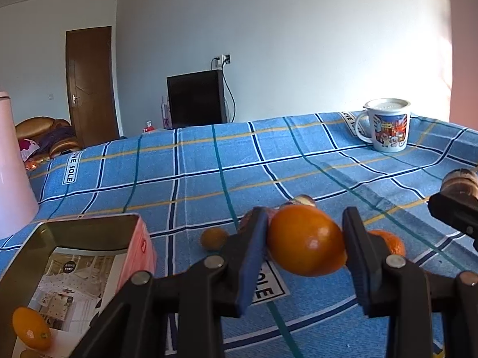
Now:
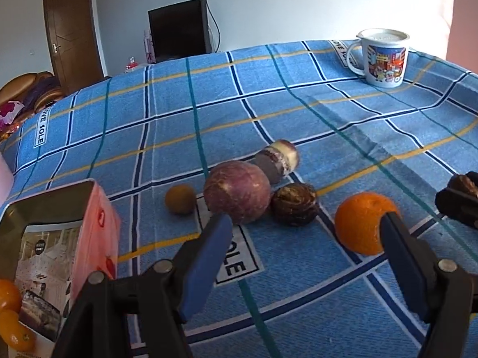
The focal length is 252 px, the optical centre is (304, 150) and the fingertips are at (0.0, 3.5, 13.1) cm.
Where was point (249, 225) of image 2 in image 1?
[275, 260]
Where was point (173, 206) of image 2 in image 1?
[208, 244]
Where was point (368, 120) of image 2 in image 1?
[376, 180]
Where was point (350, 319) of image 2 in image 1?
[364, 329]
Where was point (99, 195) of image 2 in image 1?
[142, 227]
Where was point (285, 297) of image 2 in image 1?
[308, 314]
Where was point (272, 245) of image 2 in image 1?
[296, 275]
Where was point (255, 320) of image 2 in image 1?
[281, 331]
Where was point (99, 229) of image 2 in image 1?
[141, 253]
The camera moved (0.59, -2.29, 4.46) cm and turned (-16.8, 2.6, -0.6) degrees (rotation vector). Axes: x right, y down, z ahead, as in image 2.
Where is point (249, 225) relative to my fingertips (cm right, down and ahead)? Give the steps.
Match in image 1: (275, 260)
Lens distortion: too large to triangulate
Depth: about 18.6 cm
Right of the camera: about -4.3 cm
Down from the camera: about 5.8 cm
From the fingertips = (right, down, depth) - fingertips = (-4.3, 5.8, 18.6) - (0.0, 3.5, 13.1) = (-4.3, 2.3, 5.5) cm
Between the fingers? no
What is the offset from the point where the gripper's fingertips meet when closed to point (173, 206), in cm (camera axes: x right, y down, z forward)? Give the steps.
Match in image 1: (208, 244)
Lens distortion: too large to triangulate
Depth: about 18.2 cm
Right of the camera: about -10.7 cm
Down from the camera: about 4.6 cm
From the fingertips = (right, down, depth) - fingertips = (-10.7, 4.6, 18.2) - (0.0, 3.5, 13.1) = (-10.7, 1.1, 5.1) cm
Between the fingers? no
